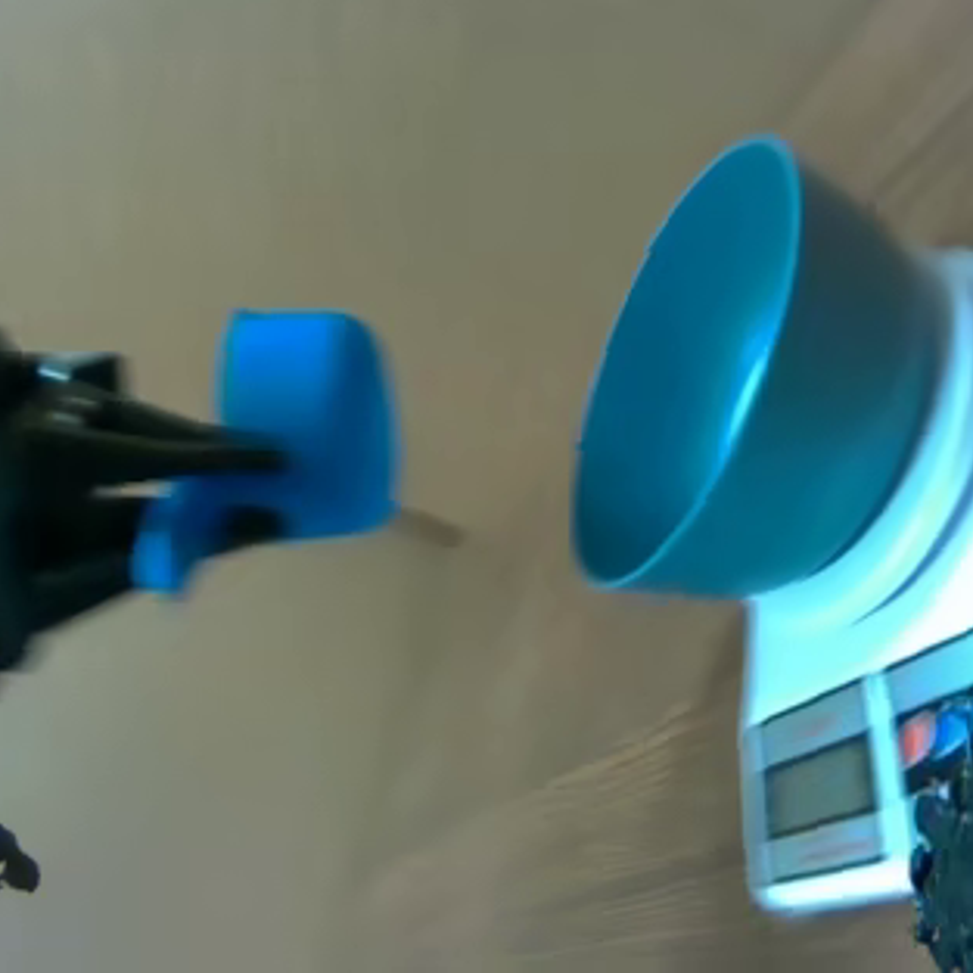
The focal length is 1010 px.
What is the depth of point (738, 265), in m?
0.400
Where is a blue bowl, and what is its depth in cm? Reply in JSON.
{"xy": [769, 365], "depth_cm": 28.6}
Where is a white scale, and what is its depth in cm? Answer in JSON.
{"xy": [955, 610], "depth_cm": 28.2}
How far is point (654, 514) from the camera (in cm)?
41.5
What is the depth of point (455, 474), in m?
1.021
